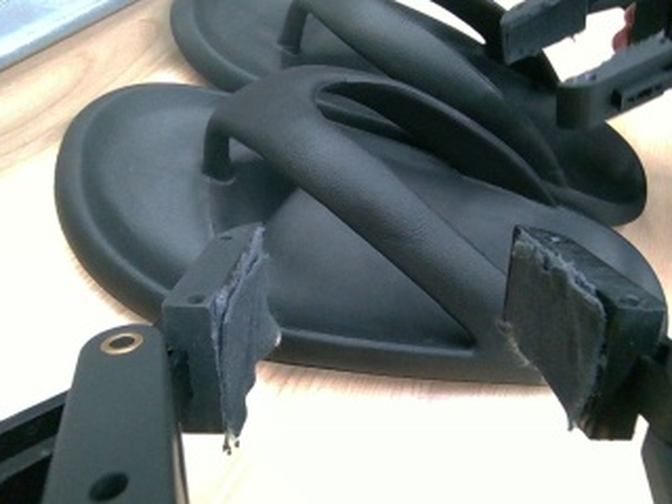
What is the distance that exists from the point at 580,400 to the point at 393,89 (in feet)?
0.497

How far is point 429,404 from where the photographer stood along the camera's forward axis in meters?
0.189

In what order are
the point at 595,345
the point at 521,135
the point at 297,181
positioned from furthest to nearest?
the point at 521,135, the point at 297,181, the point at 595,345

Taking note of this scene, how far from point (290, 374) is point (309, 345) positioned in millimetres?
17

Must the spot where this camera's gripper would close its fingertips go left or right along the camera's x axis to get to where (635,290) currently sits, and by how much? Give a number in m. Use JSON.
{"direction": "right", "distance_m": 0.038}

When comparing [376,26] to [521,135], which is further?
[521,135]

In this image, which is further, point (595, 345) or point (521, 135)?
point (521, 135)

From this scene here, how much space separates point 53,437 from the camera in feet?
0.219

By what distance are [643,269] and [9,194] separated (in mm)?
294

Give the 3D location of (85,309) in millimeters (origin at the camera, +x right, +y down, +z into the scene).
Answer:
(-89, 20, 163)

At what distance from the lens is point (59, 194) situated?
16.3cm

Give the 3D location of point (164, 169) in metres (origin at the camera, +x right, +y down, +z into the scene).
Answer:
(-0.068, -0.033, 0.182)

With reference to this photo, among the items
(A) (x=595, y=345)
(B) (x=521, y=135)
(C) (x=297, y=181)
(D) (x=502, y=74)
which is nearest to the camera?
(A) (x=595, y=345)

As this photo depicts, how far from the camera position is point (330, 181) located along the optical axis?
6.07 inches

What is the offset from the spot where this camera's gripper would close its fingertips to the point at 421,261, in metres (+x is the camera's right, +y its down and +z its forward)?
(0.019, 0.001, 0.050)

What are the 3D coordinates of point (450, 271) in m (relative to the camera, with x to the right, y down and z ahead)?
(0.041, 0.007, 0.164)

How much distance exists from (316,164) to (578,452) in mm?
174

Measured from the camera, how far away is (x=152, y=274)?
0.525 feet

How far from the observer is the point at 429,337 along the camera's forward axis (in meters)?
0.176

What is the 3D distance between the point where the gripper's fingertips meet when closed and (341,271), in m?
0.069

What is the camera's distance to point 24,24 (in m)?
0.204

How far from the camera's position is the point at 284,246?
0.182 metres

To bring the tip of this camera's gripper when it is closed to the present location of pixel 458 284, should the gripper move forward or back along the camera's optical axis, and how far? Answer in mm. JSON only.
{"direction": "forward", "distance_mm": 54}

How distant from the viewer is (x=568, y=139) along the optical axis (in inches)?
10.15

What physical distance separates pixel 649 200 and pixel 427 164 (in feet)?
0.632

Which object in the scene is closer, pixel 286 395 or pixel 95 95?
pixel 286 395

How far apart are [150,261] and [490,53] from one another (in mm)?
203
